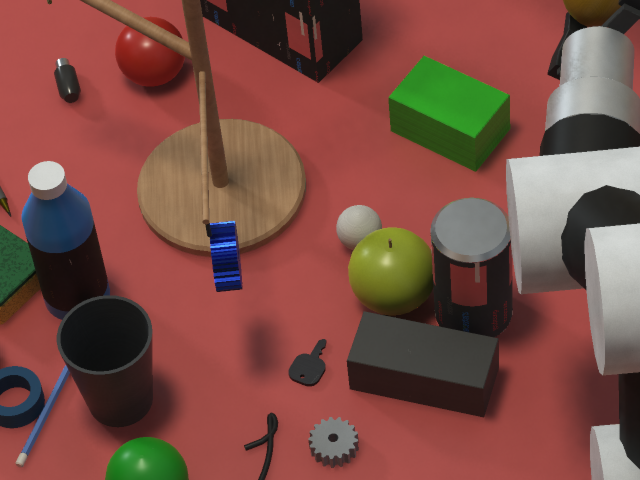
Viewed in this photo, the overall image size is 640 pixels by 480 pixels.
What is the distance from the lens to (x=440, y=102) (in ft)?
6.834

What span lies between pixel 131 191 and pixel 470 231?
1.176 ft

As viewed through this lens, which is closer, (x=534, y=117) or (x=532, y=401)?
(x=532, y=401)

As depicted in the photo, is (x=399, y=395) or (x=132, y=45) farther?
(x=132, y=45)

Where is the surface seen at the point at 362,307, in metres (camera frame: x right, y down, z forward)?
(0.036, 0.058, 2.015)

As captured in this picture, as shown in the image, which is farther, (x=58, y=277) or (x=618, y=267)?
(x=58, y=277)

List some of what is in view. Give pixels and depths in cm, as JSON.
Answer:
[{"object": "ball", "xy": [356, 225], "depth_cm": 202.2}]

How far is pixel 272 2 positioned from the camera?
212.7 centimetres

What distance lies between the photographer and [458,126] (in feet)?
6.774

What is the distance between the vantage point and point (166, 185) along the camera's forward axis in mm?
2092

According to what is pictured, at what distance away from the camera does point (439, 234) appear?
1.903 metres

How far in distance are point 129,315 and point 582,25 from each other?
439 millimetres

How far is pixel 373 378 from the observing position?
194.0cm

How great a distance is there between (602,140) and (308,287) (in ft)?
1.216

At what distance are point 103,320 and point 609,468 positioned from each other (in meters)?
0.470

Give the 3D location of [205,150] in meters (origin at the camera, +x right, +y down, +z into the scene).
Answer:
(-0.092, -0.072, 1.900)

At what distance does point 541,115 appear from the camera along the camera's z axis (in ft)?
6.986

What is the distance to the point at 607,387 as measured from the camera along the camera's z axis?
1.948 meters
